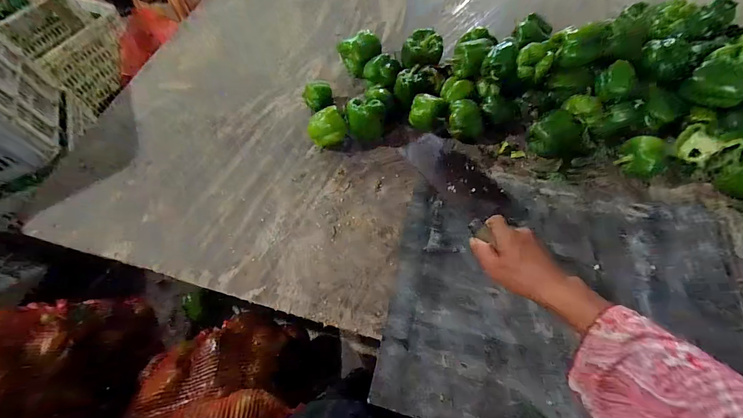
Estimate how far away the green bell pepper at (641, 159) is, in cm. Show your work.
Edge pixels: (617, 156), (668, 156)
Real size ≈ 8.0 cm
Apparent size = 668 - 617 = 51 px
Focal length ≈ 320 px
Depth = focal length * real size / apparent size = 320 * 8.0 / 51 = 50.2 cm
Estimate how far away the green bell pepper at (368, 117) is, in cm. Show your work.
Edge pixels: (362, 98), (362, 142)
Real size ≈ 8.0 cm
Apparent size = 142 - 98 = 44 px
Depth = focal length * real size / apparent size = 320 * 8.0 / 44 = 58.2 cm
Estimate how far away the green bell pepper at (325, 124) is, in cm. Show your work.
Edge pixels: (318, 111), (336, 145)
Real size ≈ 7.2 cm
Apparent size = sqrt((336 - 318)^2 + (145 - 111)^2) = 38 px
Depth = focal length * real size / apparent size = 320 * 7.2 / 38 = 60.6 cm
